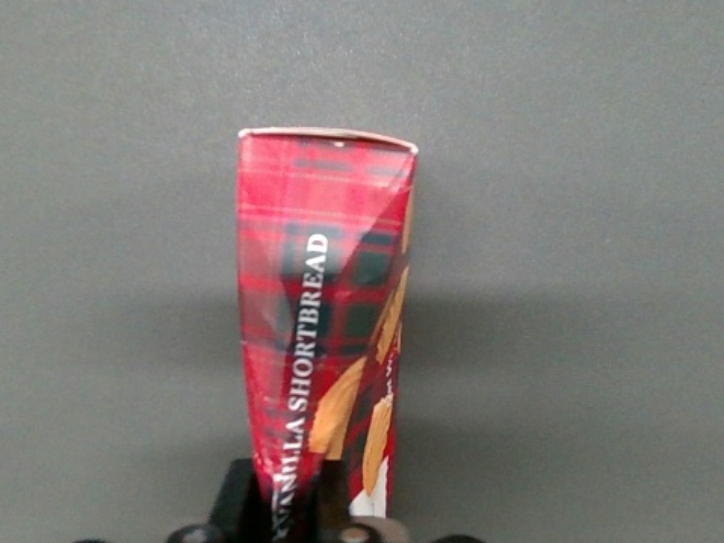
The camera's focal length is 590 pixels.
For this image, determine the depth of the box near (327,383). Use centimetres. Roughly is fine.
13 centimetres.
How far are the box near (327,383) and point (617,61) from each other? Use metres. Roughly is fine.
0.18 metres.
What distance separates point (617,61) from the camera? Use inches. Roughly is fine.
9 inches.
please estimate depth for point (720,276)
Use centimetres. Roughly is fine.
24 centimetres.
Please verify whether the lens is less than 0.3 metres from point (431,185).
Yes.
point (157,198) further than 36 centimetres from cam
No.
